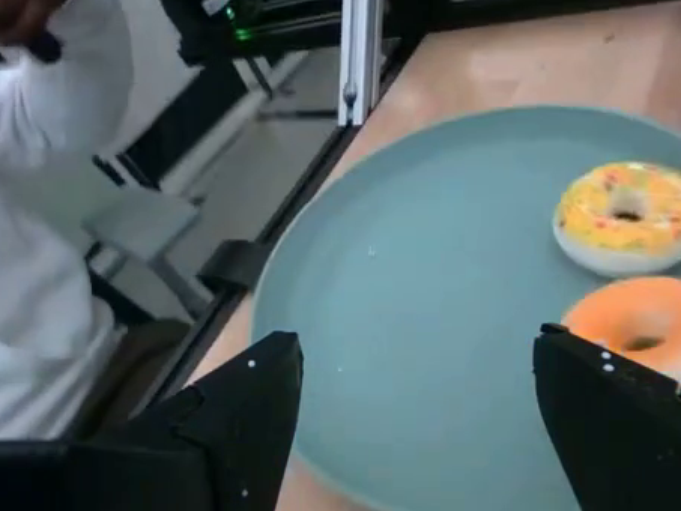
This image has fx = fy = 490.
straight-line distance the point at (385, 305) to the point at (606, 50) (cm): 19
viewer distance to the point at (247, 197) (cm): 186
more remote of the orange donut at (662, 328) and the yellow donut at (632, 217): yellow donut
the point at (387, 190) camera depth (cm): 24
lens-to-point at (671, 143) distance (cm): 18
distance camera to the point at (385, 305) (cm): 21
